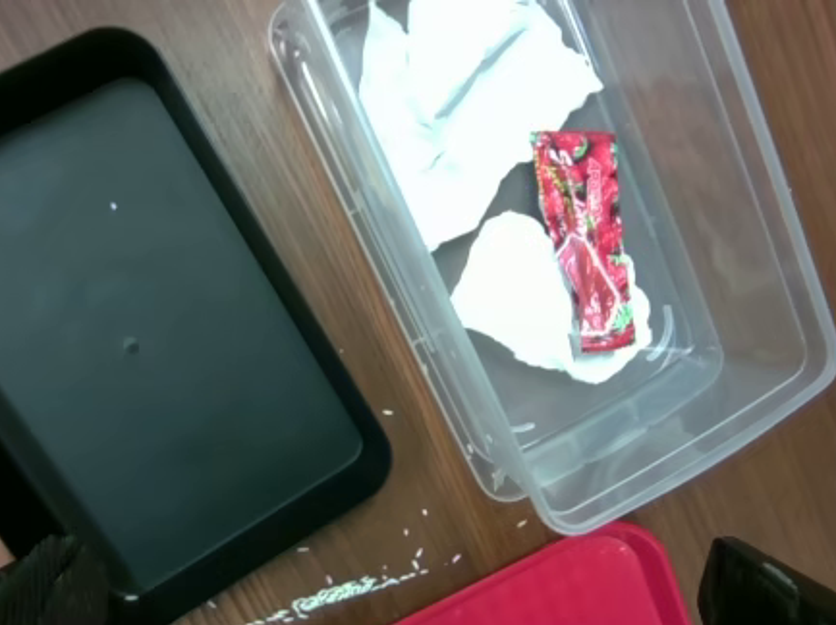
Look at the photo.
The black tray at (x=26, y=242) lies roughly 32 centimetres from the fingertips.
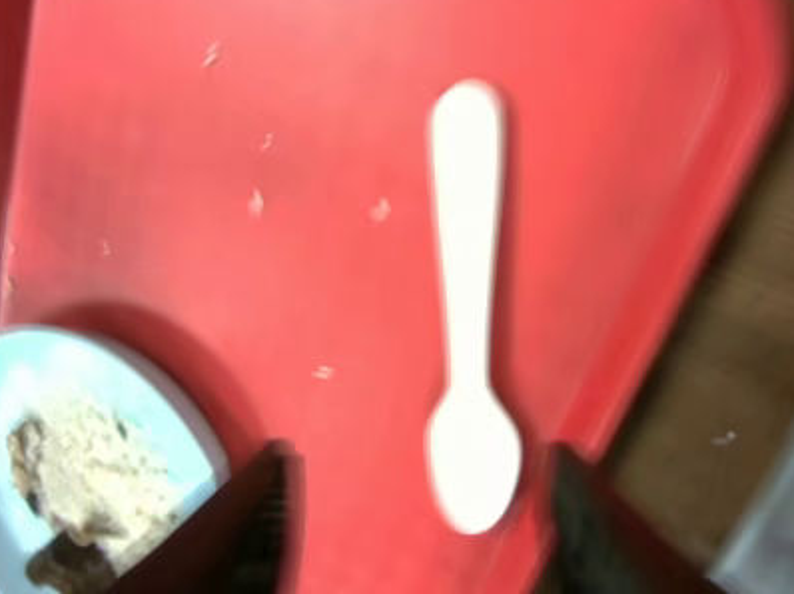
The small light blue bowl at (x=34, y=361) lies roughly 29 centimetres from the fingertips.
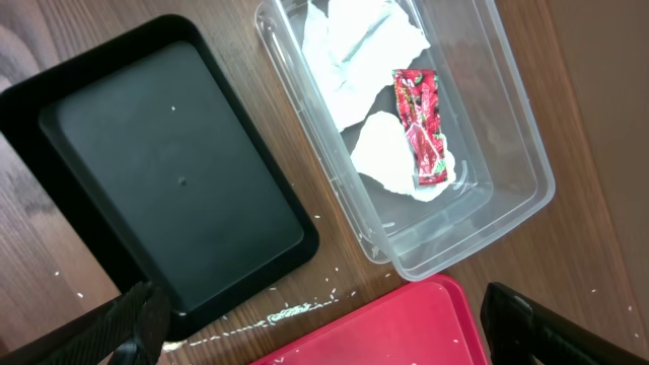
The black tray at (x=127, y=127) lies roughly 32 centimetres from the fingertips.
